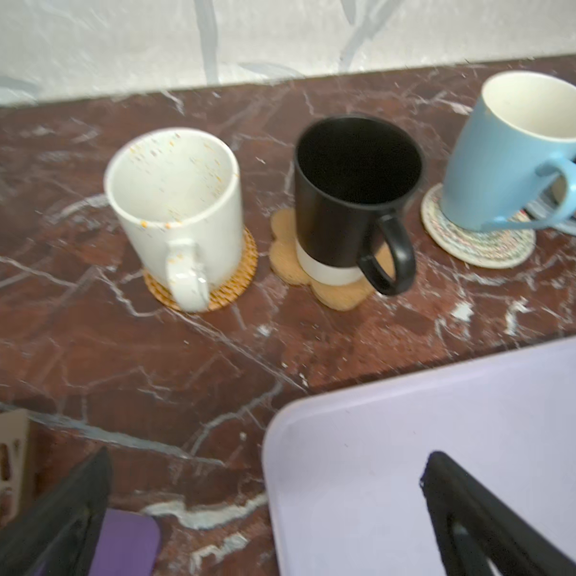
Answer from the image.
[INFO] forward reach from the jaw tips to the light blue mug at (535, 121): 24 centimeters.
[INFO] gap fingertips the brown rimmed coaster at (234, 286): 20 centimeters.
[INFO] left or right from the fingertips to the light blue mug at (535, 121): Right.
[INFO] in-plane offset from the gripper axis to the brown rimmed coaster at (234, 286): 3 centimeters left and 4 centimeters down.
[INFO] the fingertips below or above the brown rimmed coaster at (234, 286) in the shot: Below.
